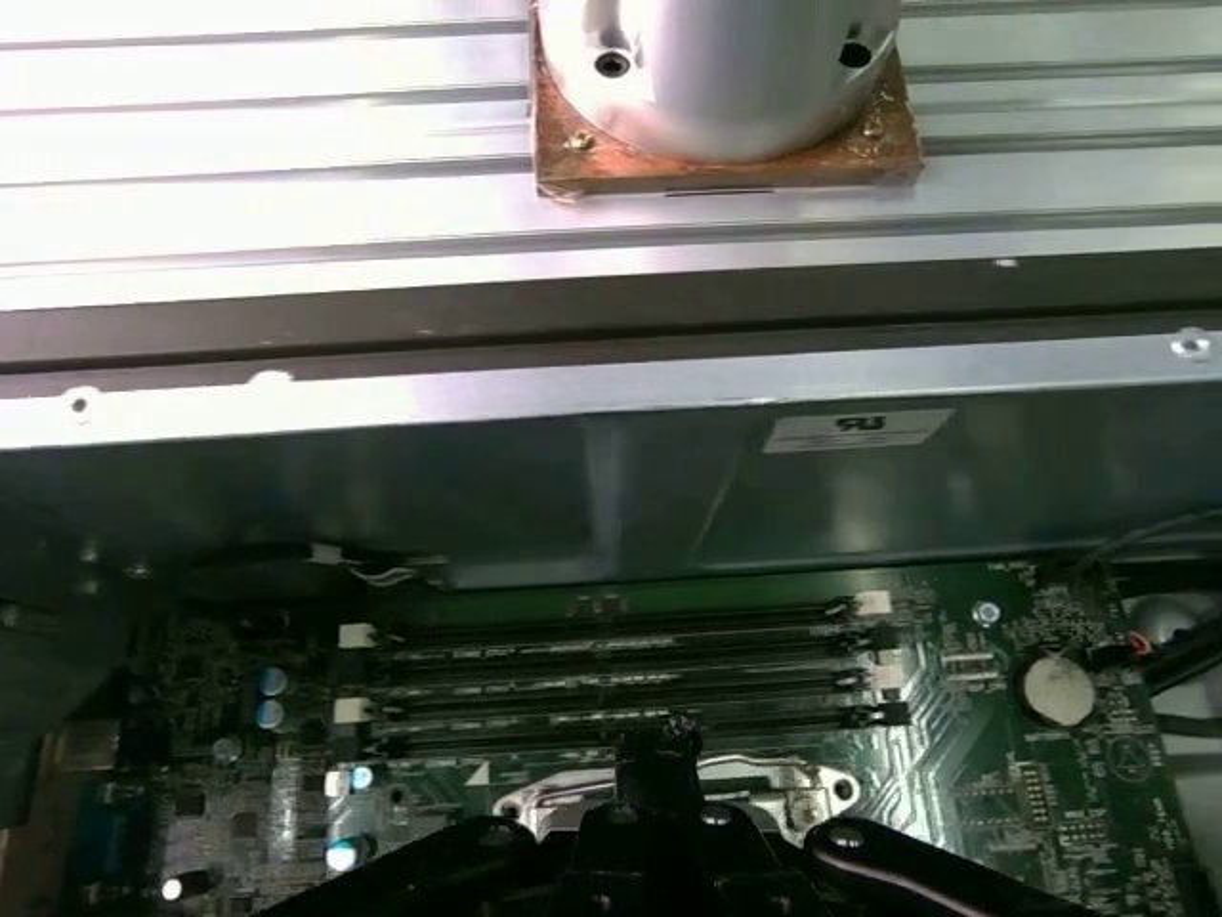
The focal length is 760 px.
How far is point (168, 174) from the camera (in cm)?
30.8
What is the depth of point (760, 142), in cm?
30.0
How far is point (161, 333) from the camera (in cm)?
9.3
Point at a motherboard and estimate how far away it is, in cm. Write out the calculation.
Position in the image: (961, 705)
Edge pixels: (125, 739), (1159, 739)
Span in the image = 1159 - 125 = 1034 px
Real span: about 29.5 cm
Distance from the camera = focal length * real span / span in the image = 760 * 29.5 / 1034 = 21.7 cm
